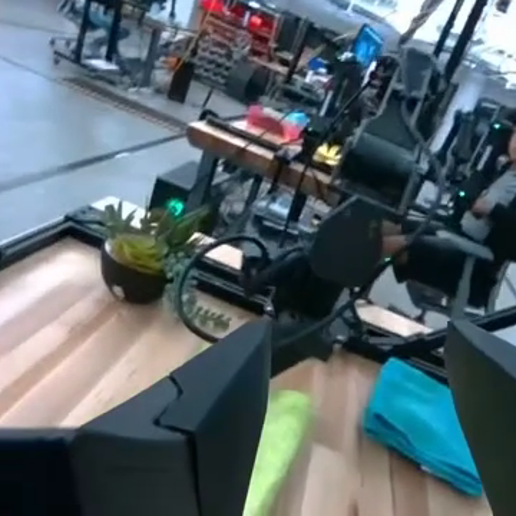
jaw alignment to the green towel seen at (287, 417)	left: 0.051 meters / down: 0.275 meters
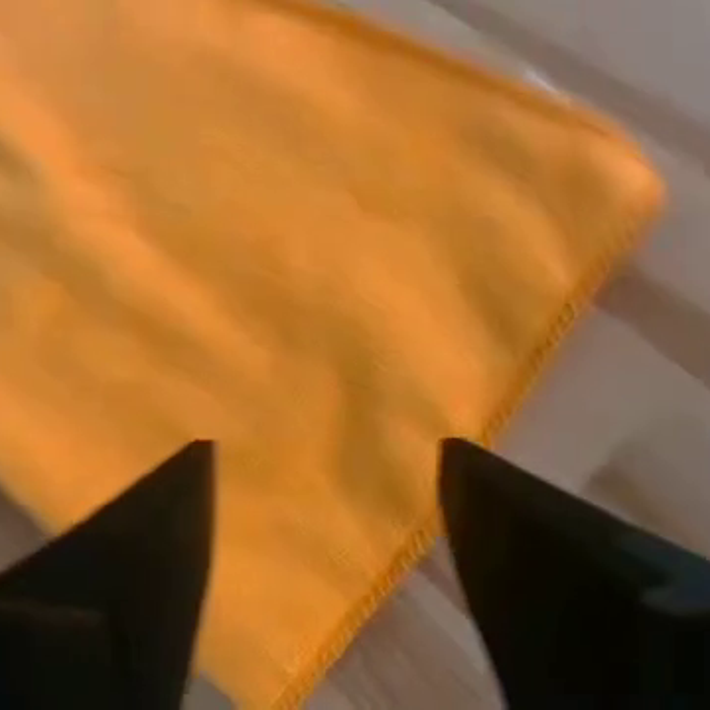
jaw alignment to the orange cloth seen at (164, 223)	left: 0.049 meters / up: 0.020 meters
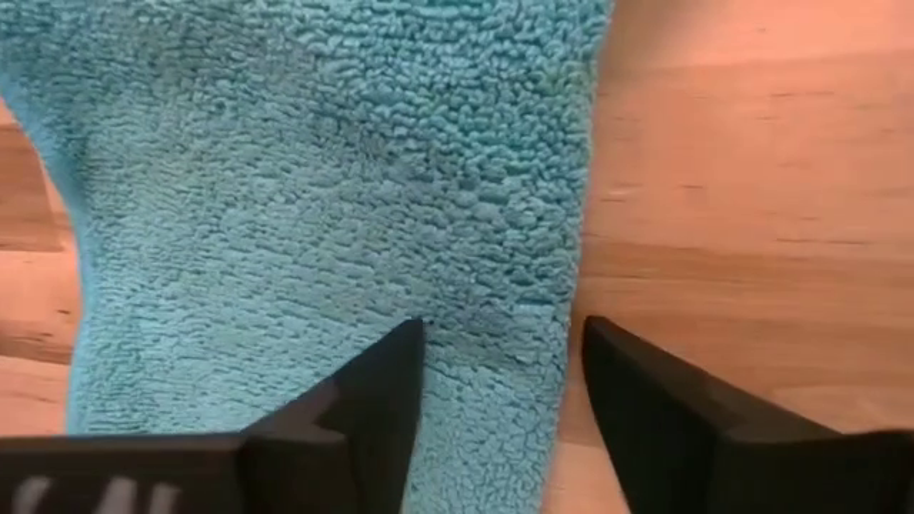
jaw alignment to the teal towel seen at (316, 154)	left: 0.047 meters / up: 0.040 meters
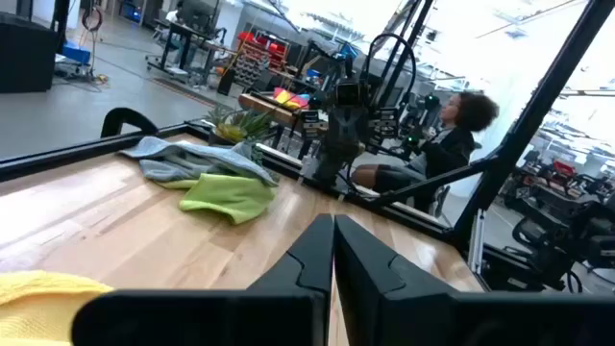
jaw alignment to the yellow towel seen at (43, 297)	left: 0.210 meters / down: 0.110 meters
